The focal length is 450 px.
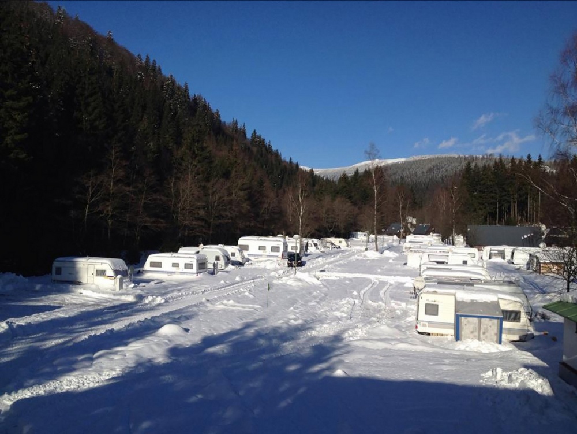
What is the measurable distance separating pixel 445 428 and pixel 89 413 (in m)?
5.67

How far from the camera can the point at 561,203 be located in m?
17.4

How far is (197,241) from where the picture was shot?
4591cm

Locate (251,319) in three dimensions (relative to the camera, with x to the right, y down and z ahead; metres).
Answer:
(-1.28, 3.53, 15.57)

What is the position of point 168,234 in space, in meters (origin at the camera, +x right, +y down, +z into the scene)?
(-10.46, 1.51, 39.62)

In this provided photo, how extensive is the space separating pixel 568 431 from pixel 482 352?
5738 mm

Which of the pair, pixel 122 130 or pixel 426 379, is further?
pixel 122 130

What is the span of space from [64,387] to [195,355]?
10.8ft

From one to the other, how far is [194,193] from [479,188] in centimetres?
5414

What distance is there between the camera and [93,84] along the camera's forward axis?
107 feet

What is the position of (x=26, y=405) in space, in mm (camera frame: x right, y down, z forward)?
(-4264, 3074, 7387)

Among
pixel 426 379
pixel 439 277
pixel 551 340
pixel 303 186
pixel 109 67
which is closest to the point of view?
pixel 426 379

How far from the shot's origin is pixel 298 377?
9.81m

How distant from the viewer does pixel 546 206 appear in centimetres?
2403

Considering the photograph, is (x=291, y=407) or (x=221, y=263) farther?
(x=221, y=263)

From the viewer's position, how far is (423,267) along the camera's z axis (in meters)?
27.2

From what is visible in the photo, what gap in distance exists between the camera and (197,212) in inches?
1665

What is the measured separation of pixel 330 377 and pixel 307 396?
1355 millimetres

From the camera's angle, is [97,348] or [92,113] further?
[92,113]

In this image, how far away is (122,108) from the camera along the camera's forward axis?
3719cm

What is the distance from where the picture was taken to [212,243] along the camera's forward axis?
46750 millimetres

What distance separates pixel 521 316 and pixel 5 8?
30344mm

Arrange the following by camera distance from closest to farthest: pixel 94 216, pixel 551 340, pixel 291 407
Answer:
pixel 291 407 → pixel 551 340 → pixel 94 216
